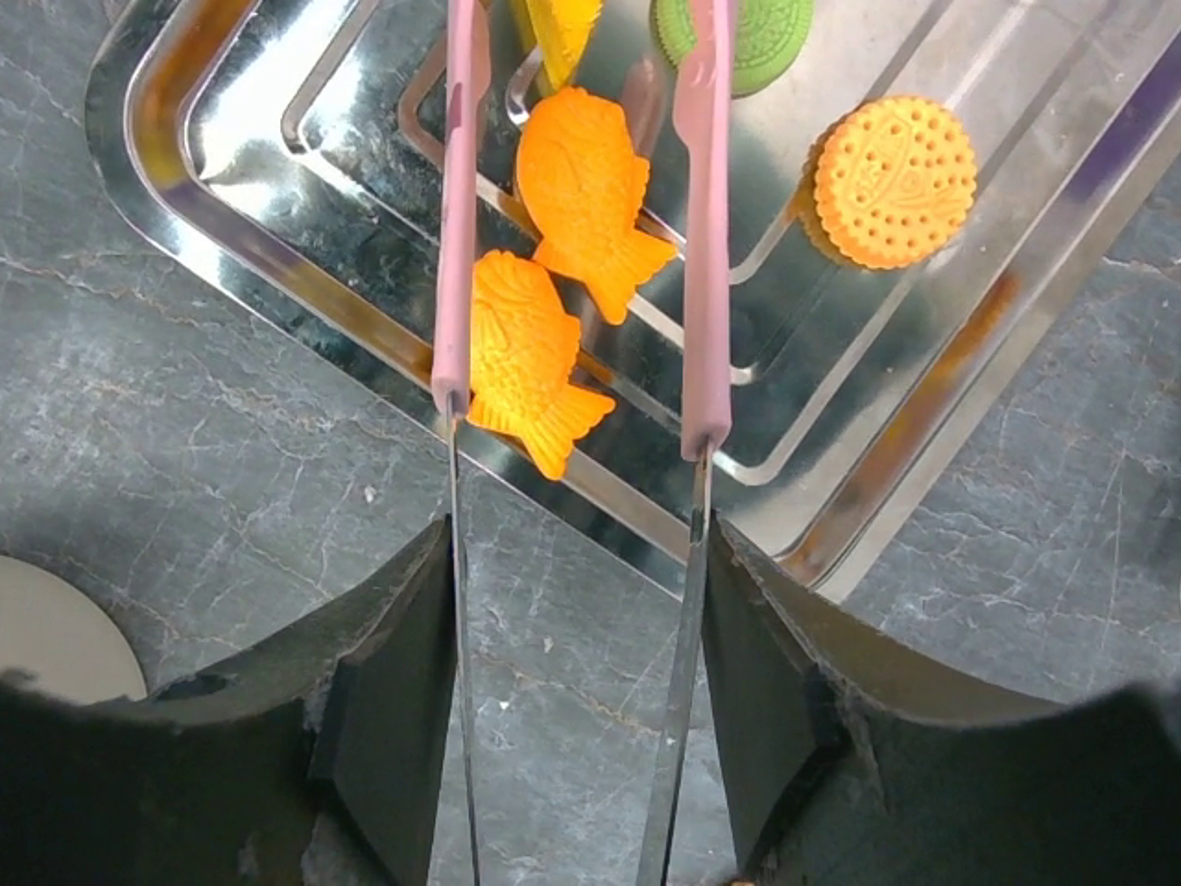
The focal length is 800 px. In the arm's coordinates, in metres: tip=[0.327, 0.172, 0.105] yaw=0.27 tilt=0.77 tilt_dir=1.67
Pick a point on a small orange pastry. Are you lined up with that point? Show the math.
Small orange pastry: at (532, 405)
Where the gripper would land if lowered straight down: (541, 468)
Gap right in the picture: about -0.002 m
Gap up in the picture: about 0.018 m
Picture right, in the arm's axes = (cos(yaw), sin(yaw)) = (cos(0.27), sin(0.27)) = (0.964, 0.267)
Picture up, in the arm's axes = (-sin(yaw), cos(yaw)) = (-0.267, 0.964)
Move = gap right * picture right + gap up * picture up = -0.002 * (0.964, 0.267) + 0.018 * (-0.267, 0.964) = (-0.007, 0.017) m
New position = tip + move = (0.327, 0.172) + (-0.007, 0.017) = (0.320, 0.189) m
Length of the move = sqrt((-0.007)^2 + 0.017^2) = 0.018 m
Lined up (within 0.02 m)? 0.018 < 0.02, so yes
